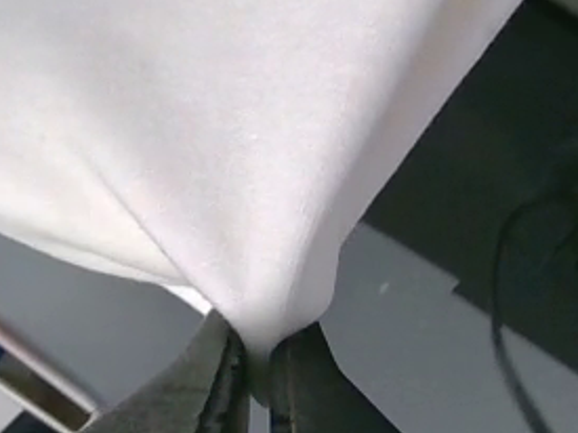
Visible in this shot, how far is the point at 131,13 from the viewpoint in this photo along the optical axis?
0.168 metres

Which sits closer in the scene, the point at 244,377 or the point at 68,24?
the point at 244,377

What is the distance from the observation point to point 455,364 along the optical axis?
0.354m

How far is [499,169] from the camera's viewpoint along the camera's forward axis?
0.875 feet

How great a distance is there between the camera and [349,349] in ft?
1.269

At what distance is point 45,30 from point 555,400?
253mm

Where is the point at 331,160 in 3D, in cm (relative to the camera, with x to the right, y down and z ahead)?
(0.7, -0.9, 13.4)

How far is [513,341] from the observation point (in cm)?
32.3

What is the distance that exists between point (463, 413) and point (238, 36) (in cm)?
27.2

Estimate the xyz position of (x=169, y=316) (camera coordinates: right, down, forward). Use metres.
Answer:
(-0.066, 0.055, 0.457)

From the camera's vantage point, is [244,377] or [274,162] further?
[274,162]

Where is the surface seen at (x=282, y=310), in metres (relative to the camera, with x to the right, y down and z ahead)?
(-0.001, 0.014, 0.128)

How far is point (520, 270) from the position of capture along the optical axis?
0.958ft

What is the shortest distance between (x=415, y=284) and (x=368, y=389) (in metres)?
0.094

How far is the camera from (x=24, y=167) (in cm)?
18.2

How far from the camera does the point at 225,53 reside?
0.498ft

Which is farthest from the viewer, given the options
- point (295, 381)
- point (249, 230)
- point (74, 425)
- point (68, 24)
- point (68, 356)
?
point (74, 425)

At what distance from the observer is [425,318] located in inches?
13.43

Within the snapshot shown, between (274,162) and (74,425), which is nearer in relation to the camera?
(274,162)

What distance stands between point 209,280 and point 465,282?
19.5cm

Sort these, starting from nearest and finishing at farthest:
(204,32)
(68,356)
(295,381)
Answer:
(295,381), (204,32), (68,356)

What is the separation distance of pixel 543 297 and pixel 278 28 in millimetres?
187

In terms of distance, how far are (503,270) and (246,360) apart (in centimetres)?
19.9
